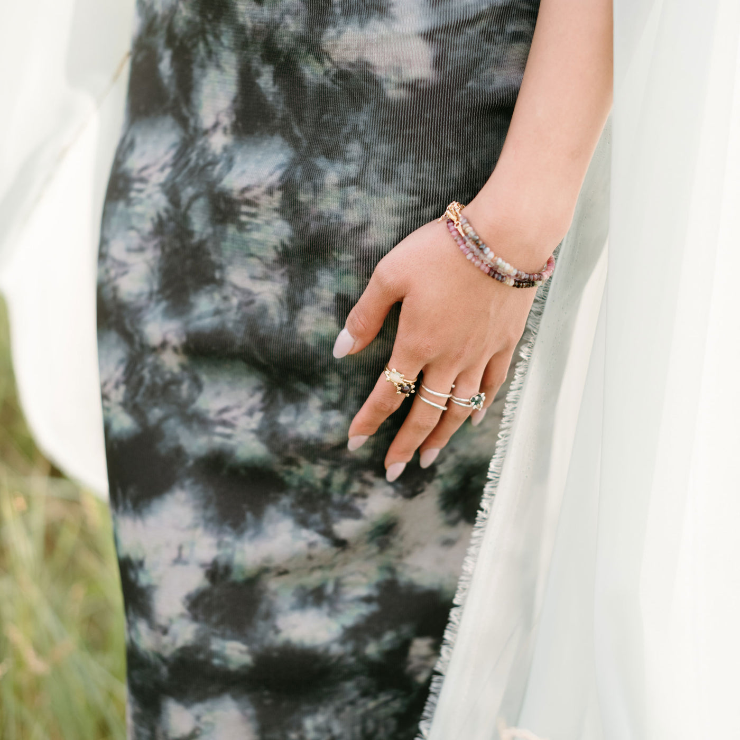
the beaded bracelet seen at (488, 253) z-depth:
56.4 cm.
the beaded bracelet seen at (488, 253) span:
6.8 cm.
